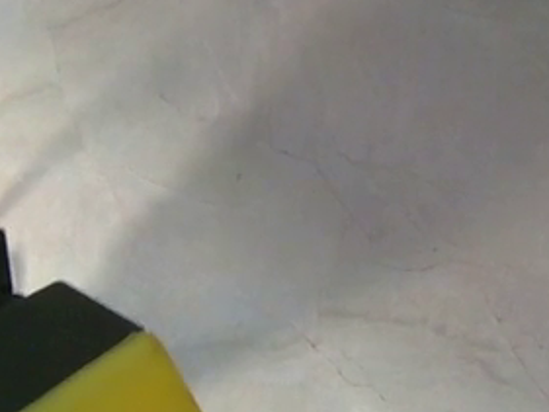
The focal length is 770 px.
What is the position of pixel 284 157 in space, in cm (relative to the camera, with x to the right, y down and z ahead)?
(0.7, -2.9, 45.5)

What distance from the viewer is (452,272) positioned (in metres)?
0.381

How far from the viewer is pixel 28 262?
0.580 m

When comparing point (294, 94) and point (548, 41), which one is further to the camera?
point (294, 94)

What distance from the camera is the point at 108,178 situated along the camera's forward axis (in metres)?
0.544

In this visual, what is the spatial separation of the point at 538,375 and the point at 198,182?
9.59 inches

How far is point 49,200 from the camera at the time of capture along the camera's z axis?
578 mm

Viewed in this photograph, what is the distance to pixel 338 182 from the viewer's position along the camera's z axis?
430 mm

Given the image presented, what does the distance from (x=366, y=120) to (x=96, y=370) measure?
0.311m

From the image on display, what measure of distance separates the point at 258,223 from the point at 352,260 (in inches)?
2.73

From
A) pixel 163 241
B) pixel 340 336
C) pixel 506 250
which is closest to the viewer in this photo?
pixel 506 250

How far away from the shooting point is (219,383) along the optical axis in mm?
461

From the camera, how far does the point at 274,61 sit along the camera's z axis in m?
0.469

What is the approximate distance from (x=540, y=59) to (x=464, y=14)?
52 millimetres

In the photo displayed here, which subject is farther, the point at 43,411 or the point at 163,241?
the point at 163,241

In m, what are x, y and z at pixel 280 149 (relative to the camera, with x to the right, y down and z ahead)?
(0.005, -0.033, 0.458)

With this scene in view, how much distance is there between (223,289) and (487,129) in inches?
7.36

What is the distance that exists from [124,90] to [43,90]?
0.280 ft

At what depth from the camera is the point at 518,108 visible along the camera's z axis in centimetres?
37.1

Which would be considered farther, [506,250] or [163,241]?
[163,241]

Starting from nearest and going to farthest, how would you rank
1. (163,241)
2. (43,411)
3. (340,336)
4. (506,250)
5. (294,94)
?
(43,411)
(506,250)
(340,336)
(294,94)
(163,241)

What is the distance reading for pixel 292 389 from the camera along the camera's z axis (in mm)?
431

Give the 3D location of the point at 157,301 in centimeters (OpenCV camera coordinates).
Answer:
(-7.2, 6.0, 50.1)
